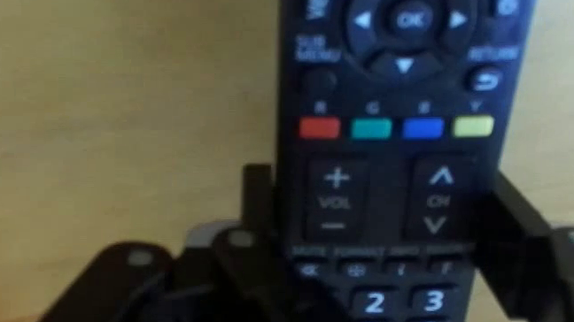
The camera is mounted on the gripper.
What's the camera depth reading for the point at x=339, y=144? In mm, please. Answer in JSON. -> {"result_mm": 136}
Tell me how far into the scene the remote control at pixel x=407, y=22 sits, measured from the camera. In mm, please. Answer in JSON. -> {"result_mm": 123}
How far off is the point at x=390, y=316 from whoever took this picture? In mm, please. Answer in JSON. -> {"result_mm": 162}
